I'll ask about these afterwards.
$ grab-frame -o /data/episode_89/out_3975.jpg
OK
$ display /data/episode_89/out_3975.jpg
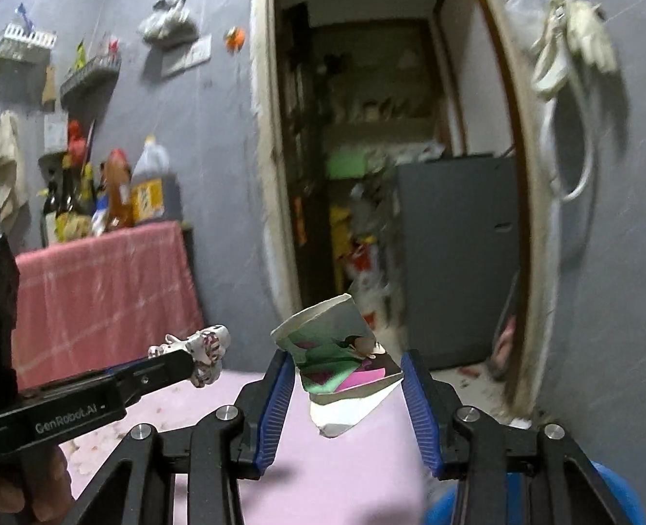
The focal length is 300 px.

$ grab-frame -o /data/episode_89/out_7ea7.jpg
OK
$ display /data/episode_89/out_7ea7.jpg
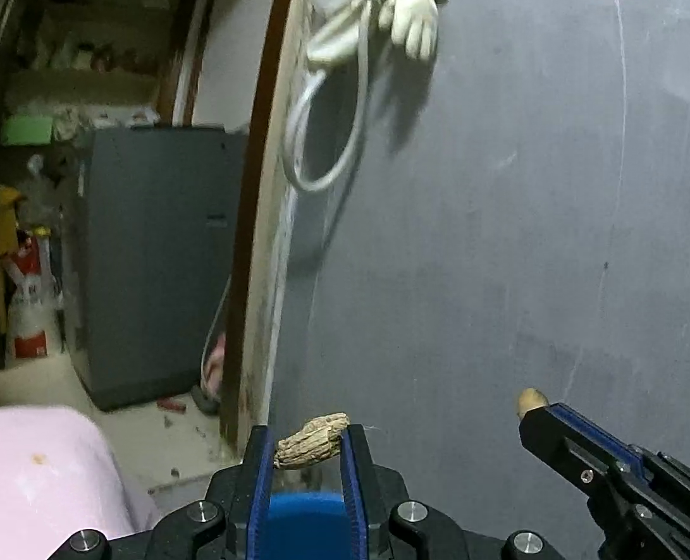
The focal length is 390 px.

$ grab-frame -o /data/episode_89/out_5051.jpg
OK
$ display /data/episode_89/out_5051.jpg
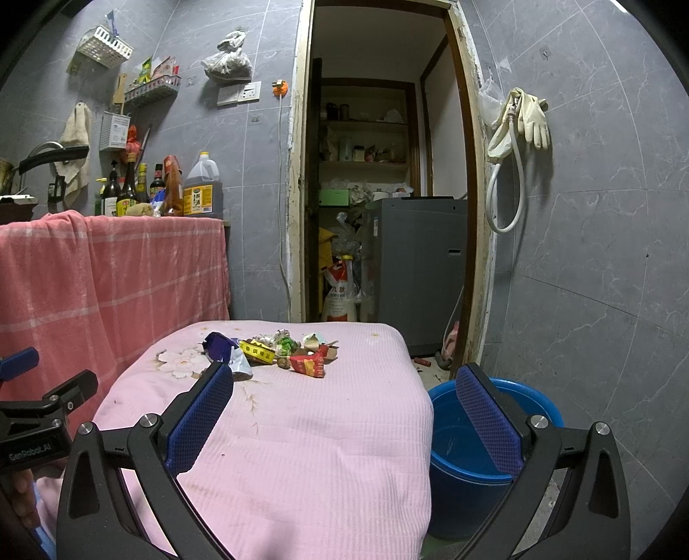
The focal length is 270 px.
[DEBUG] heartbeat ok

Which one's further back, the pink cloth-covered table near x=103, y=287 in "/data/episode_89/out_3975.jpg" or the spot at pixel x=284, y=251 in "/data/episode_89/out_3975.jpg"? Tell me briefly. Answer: The farther one is the spot at pixel x=284, y=251 in "/data/episode_89/out_3975.jpg".
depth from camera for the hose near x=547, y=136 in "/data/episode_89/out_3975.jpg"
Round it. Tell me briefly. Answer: I'd say 0.45m.
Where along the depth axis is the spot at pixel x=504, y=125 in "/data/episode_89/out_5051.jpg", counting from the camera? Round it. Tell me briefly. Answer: The spot at pixel x=504, y=125 in "/data/episode_89/out_5051.jpg" sits about 0.65m away.
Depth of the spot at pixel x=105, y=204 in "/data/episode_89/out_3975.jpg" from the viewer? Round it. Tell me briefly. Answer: 0.62m.
